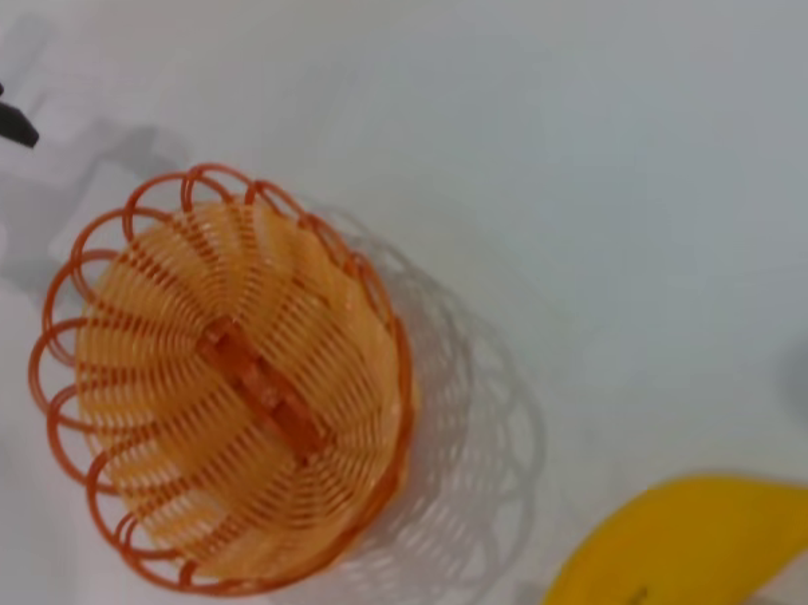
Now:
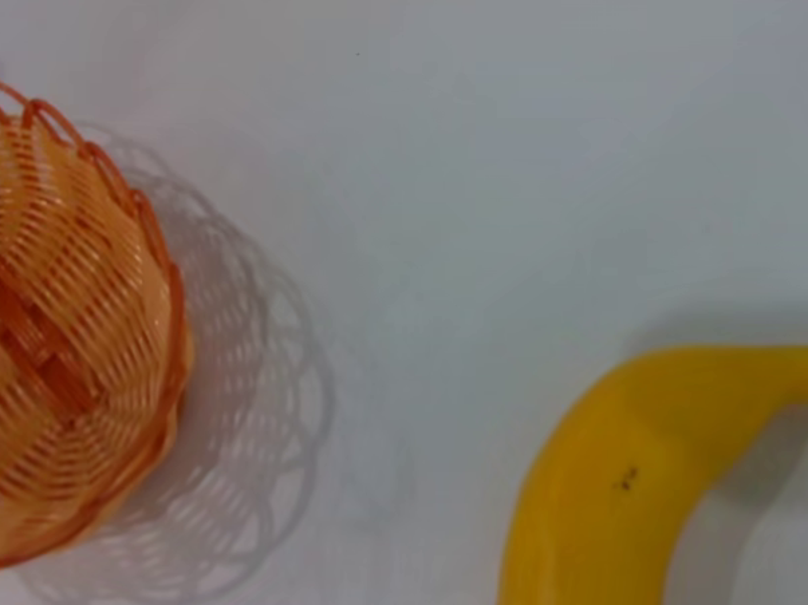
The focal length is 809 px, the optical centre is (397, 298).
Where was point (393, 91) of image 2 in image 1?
[571, 145]
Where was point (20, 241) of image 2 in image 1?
[244, 301]
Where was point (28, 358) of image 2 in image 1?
[260, 403]
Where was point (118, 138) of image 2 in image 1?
[318, 204]
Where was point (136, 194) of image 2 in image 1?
[356, 258]
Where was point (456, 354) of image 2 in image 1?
[660, 388]
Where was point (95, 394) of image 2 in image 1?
[324, 434]
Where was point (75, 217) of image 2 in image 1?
[292, 278]
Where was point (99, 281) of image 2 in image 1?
[319, 334]
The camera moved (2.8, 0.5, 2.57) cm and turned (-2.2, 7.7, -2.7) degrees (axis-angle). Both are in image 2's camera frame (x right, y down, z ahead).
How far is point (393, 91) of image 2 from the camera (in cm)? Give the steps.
Same point in image 1: (571, 145)
Lens distortion: small
Without the rotation = (571, 145) rotated by (2.2, -7.7, 2.7) degrees = (468, 122)
Disparity in x = 468 - 393 = 75 px
Pixels from centre = 468 - 397 = 71 px
Depth = (focal length * move right - pixels from centre * move ahead) / disparity = (809 * 2.8 - 71 * 2.57) / 75 = (2265.2 - 182.47) / 75 = 2082.73 / 75 = 27.8 cm
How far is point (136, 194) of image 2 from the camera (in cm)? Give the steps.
Same point in image 1: (356, 258)
Lens distortion: small
Without the rotation = (356, 258) rotated by (2.2, -7.7, 2.7) degrees = (248, 221)
Disparity in x = 248 - 136 = 112 px
Pixels from centre = 248 - 397 = -149 px
Depth = (focal length * move right - pixels from centre * move ahead) / disparity = (809 * 2.8 - (-149) * 2.57) / 112 = (2265.2 - (-382.93)) / 112 = 2648.13 / 112 = 23.6 cm
